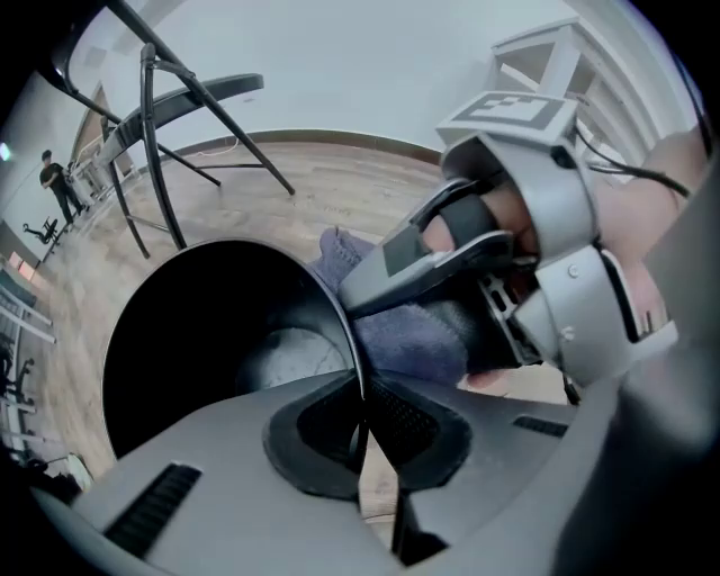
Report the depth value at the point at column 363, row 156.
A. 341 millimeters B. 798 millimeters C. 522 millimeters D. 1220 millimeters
B
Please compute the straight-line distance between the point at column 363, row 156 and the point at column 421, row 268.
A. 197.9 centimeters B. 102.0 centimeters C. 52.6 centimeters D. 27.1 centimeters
B
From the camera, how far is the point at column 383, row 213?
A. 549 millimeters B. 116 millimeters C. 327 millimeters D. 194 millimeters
A
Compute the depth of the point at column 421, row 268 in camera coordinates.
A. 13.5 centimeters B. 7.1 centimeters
B
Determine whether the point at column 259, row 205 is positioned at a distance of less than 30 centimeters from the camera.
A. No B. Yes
A
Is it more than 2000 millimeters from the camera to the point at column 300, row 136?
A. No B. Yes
A
